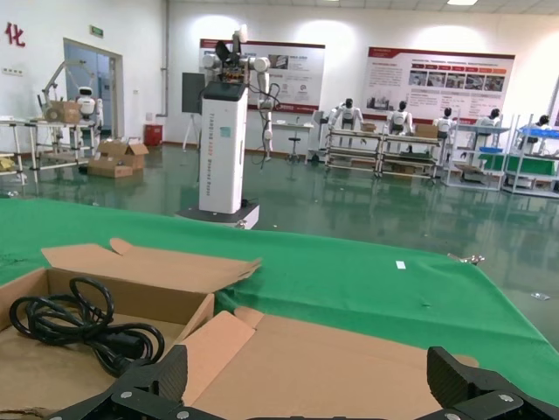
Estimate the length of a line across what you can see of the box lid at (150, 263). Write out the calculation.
Actual size ≈ 30.9 cm
Edges: (45, 248), (243, 278)
Size in pixels = √((243 − 45)² + (278 − 248)²) = 200 px
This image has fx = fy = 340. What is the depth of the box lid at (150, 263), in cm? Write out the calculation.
Distance = focal length × actual size / size in pixels = 340 × 30.9 / 200 = 52.5 cm
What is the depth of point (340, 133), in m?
6.346
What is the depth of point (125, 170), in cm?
474.9
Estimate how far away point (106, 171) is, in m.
4.615
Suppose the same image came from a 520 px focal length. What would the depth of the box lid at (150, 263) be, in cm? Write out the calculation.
Distance = focal length × actual size / size in pixels = 520 × 30.9 / 200 = 80.3 cm
